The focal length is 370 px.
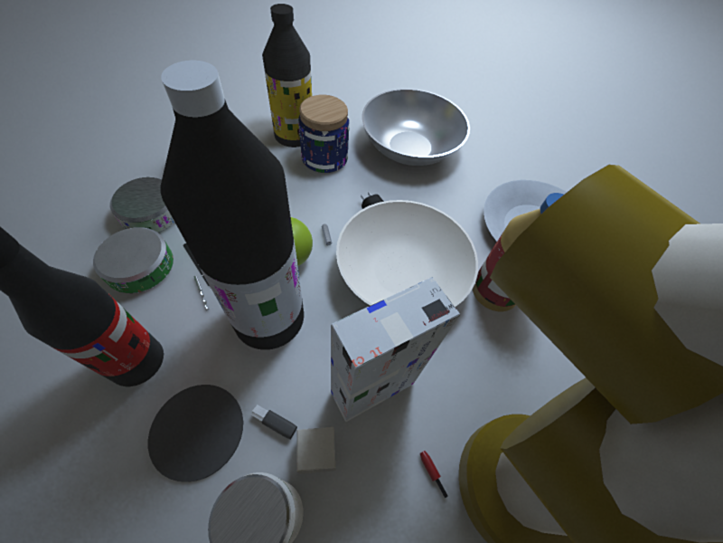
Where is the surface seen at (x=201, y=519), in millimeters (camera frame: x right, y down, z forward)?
(-152, 236, 351)

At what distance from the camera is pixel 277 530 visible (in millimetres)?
253

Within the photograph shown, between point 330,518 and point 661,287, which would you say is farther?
point 330,518

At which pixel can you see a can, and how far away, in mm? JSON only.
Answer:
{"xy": [133, 260], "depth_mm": 457}

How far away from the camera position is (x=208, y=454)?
0.377 meters

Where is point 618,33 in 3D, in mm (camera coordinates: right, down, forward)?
(670, -618, 961)

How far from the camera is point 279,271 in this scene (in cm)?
32.5

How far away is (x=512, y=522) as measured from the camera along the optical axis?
1.106 ft

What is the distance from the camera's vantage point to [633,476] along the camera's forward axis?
203 millimetres

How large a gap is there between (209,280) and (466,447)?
0.308 m

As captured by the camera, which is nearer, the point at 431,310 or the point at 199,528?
the point at 431,310

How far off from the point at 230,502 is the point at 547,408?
250mm

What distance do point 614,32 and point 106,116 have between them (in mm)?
1207

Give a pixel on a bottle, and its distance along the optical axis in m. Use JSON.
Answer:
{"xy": [286, 75], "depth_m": 0.533}

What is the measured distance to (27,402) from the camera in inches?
15.54

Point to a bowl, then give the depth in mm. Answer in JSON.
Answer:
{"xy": [405, 252], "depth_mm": 531}

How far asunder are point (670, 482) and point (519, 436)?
0.316 feet

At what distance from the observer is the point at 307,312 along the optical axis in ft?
1.554

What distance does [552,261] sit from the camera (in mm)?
194

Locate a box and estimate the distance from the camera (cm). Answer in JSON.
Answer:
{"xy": [387, 346], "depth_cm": 25.8}

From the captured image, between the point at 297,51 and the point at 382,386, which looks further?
the point at 297,51
